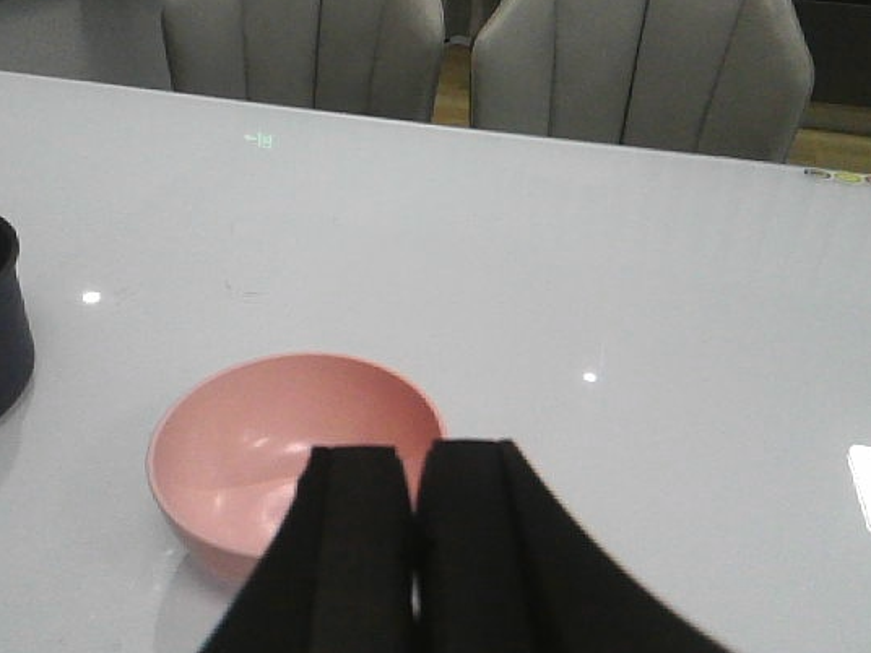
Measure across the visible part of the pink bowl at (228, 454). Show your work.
Real span ≈ 13.2 cm
Edge pixels: (162, 507), (412, 387)
Apparent span = √((412 − 162)² + (507 − 387)²) = 277 px
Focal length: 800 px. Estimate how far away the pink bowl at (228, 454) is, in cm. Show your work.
Depth = focal length × real span ÷ apparent span = 800 × 13.2 ÷ 277 = 38.1 cm
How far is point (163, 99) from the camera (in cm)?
92.3
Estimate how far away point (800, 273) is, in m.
0.62
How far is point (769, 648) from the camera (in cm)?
34.7
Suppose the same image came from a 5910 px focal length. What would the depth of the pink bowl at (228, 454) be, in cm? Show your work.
Depth = focal length × real span ÷ apparent span = 5910 × 13.2 ÷ 277 = 281.6 cm
